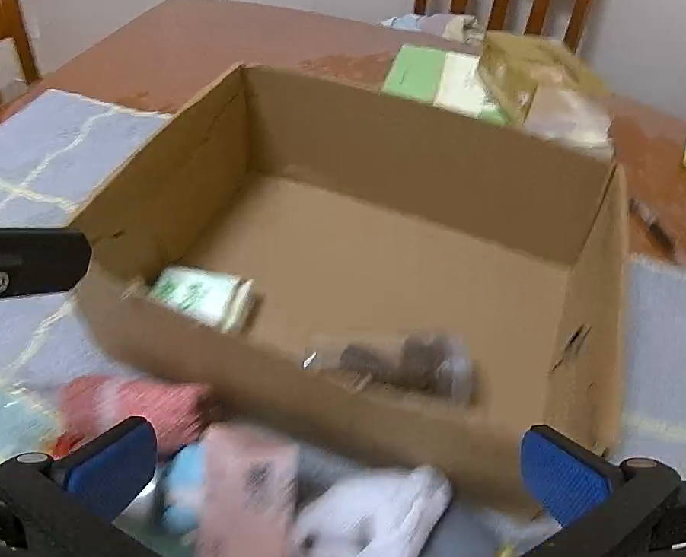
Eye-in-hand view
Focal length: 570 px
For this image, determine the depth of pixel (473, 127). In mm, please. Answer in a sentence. In this image, the depth of pixel (473, 127) is roughly 366 mm.
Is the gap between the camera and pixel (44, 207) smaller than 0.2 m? no
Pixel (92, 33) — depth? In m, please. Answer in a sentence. The camera sees pixel (92, 33) at a depth of 1.571 m.
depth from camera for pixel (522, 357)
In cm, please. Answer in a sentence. The distance between the lens and pixel (522, 357) is 36.5 cm.
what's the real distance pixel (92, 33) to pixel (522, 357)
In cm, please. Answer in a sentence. Measured point to point, pixel (92, 33) and pixel (522, 357) are 173.7 cm apart.
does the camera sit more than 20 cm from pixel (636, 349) yes
